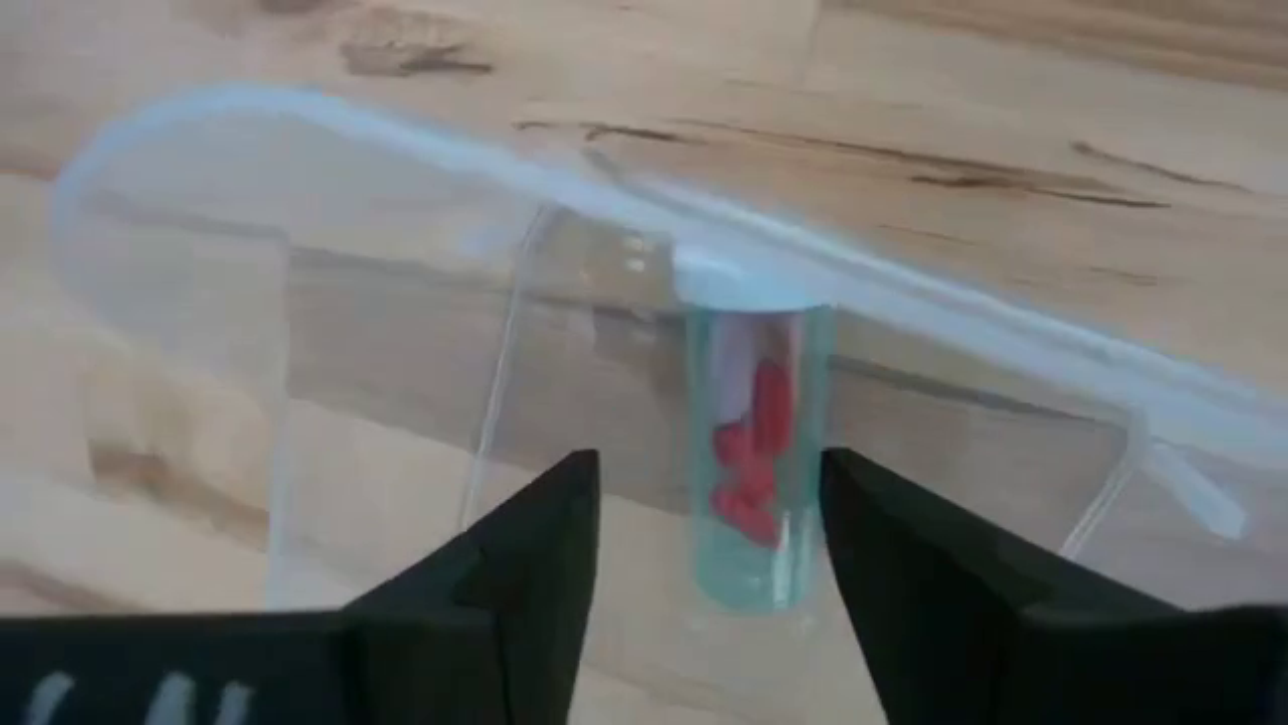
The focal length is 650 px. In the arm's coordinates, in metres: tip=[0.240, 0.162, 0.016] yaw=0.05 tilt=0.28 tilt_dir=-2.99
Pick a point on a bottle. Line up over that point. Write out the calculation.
Bottle: at (759, 468)
Going straight down, the gripper lands at: (737, 433)
Offset right in the image: about 0.005 m
Offset up in the image: about -0.007 m
Image right, in the arm's axes = (cos(yaw), sin(yaw)) = (cos(0.05), sin(0.05)) = (0.999, 0.050)
Image up, in the arm's axes = (-sin(yaw), cos(yaw)) = (-0.050, 0.999)
Move = offset right * image right + offset up * image up = 0.005 * (0.999, 0.050) + (-0.007) * (-0.050, 0.999) = (0.005, -0.007) m
New position = tip + move = (0.240, 0.162) + (0.005, -0.007) = (0.245, 0.155) m
Distance to move = sqrt(0.005^2 + (-0.007)^2) = 0.009 m
Lined up before moving (within 0.02 m)? 0.009 < 0.02, so yes
